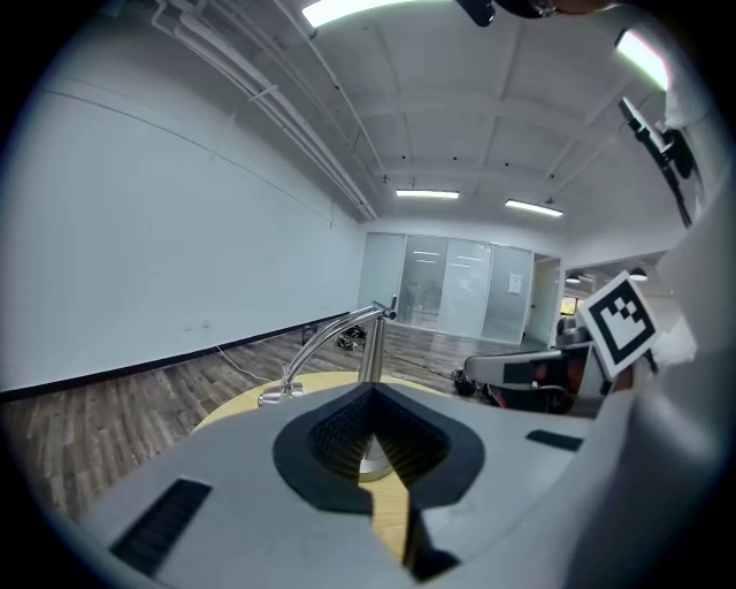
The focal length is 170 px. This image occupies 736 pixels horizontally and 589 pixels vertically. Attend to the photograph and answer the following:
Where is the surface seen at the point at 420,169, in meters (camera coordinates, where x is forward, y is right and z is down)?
(3.182, 1.064, -2.743)

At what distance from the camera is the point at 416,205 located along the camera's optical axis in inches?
169.25

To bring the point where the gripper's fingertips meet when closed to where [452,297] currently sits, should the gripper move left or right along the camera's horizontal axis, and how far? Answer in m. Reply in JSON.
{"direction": "right", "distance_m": 2.041}

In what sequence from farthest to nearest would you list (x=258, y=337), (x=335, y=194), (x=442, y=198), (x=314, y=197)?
(x=442, y=198), (x=335, y=194), (x=314, y=197), (x=258, y=337)

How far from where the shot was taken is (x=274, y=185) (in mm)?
2035

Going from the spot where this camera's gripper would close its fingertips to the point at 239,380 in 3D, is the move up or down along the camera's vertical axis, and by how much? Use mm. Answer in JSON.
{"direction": "down", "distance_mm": 719}

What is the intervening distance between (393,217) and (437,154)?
195.7cm

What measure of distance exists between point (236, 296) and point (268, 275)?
564mm

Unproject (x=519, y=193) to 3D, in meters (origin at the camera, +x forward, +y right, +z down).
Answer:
(3.088, 3.623, -2.513)

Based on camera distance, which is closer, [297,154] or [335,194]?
[297,154]

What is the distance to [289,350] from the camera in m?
2.116

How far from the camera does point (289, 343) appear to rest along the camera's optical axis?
7.619ft

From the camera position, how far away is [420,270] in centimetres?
434.8

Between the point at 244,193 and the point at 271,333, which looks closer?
the point at 244,193

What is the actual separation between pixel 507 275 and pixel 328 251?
435.5 centimetres

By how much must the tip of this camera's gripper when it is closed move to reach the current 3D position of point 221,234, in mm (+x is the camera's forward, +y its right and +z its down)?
(1418, -1691, -754)

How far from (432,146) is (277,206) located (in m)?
3.142

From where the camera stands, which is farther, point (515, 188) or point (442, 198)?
point (442, 198)

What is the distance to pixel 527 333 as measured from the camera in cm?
405.8

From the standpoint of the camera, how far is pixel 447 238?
4.104m

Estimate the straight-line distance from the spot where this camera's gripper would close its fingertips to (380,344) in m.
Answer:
0.110

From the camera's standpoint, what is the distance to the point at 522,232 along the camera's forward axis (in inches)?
136.05

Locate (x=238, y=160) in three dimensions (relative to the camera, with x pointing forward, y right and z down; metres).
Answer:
(1.442, -1.582, -1.626)

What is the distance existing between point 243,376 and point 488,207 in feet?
18.920

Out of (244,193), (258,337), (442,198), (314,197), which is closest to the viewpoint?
(244,193)

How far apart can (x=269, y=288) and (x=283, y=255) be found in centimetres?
54.4

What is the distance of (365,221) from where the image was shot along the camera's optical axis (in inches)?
187.83
